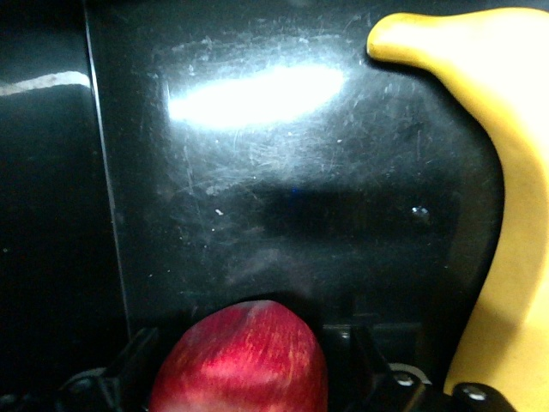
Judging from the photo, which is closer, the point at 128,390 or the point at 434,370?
the point at 128,390

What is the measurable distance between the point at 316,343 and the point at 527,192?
0.10m

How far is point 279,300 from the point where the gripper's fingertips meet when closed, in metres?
0.02

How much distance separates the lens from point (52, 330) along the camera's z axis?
0.14 m

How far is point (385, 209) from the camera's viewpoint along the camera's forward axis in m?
0.15

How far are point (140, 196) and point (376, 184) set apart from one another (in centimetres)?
11.3

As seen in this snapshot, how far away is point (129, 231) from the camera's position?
0.17 m

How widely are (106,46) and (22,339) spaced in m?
0.13

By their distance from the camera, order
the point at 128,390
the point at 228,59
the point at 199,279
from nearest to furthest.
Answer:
the point at 128,390
the point at 228,59
the point at 199,279

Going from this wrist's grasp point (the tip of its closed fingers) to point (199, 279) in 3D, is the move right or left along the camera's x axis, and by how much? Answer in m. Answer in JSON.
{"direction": "left", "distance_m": 0.029}

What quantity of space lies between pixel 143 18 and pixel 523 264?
0.19 metres

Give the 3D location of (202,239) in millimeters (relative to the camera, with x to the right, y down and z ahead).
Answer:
(-37, 15, 164)

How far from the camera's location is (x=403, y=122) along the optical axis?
0.15 m

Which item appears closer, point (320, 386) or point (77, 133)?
point (320, 386)

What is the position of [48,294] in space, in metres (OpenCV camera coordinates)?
(-0.093, 0.035, 0.134)

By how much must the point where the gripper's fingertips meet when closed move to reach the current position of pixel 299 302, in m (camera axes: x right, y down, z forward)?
(0.022, -0.016, 0.001)

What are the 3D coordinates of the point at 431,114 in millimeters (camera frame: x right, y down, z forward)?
(67, -42, 144)

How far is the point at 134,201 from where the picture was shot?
0.535 ft

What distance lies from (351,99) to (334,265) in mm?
77

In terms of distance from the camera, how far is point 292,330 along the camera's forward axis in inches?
5.25

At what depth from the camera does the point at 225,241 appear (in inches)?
6.41

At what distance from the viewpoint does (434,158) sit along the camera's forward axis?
0.15 metres

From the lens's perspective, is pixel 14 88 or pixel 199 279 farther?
pixel 199 279

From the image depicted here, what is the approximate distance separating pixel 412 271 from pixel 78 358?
15.9cm

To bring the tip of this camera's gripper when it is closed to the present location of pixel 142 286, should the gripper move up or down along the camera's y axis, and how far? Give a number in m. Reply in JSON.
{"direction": "up", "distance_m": 0.023}

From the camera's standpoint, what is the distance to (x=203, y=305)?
170 mm

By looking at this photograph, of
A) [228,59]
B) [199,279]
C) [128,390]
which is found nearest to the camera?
[128,390]
